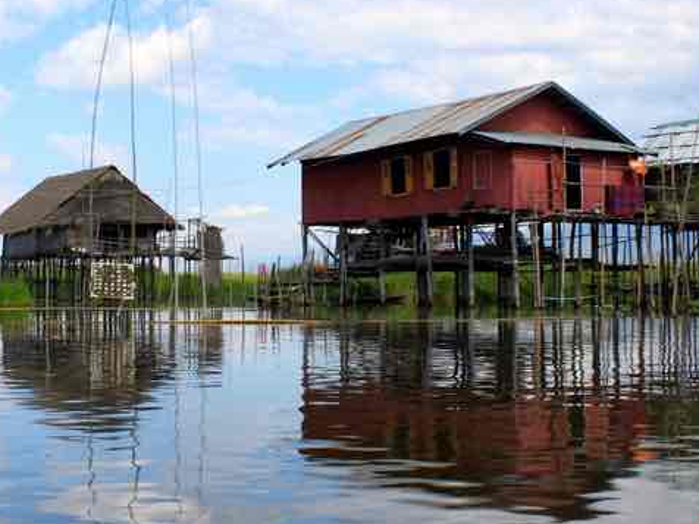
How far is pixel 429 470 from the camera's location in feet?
27.8

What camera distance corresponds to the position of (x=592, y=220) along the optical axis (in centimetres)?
3801

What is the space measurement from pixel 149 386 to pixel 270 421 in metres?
3.73

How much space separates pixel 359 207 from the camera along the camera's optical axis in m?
40.3

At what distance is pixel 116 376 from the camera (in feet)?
52.5

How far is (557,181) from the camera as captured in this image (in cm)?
3661

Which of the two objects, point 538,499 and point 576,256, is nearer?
point 538,499

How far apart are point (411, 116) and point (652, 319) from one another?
34.6 ft

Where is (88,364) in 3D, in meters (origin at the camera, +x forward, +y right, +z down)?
(18.08, -3.63, 1.43)

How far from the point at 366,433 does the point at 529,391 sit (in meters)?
3.87

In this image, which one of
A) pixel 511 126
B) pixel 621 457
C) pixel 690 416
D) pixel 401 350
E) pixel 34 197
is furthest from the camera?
pixel 34 197

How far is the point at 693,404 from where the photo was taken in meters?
12.5

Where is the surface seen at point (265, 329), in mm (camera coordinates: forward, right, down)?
(29495, -1912, 1524)

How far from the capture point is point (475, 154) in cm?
3590

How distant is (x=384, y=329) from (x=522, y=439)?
18.4 meters

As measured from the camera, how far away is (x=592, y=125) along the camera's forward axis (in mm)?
38328

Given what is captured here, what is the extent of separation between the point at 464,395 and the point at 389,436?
328 cm

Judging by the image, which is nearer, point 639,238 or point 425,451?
point 425,451

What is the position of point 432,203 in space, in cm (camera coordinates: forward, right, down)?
(3709, 235, -167)

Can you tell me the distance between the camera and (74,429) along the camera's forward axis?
1061cm

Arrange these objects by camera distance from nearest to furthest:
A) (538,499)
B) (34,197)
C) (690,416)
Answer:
(538,499) → (690,416) → (34,197)

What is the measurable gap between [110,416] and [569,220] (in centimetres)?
2743
